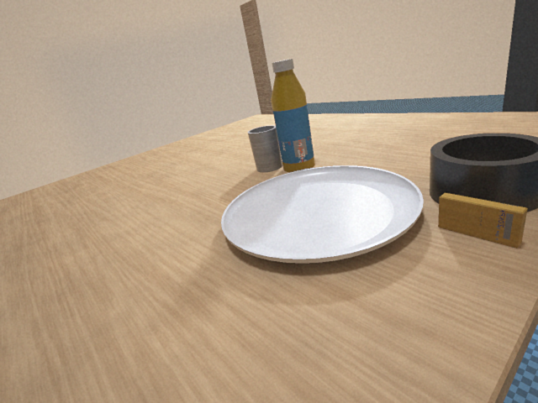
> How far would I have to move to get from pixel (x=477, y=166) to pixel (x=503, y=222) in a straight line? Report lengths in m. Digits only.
0.06
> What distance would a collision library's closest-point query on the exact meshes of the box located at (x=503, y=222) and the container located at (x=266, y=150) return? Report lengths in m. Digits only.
0.27
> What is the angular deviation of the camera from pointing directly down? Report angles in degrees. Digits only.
66
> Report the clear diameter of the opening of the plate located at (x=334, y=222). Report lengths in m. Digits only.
0.20
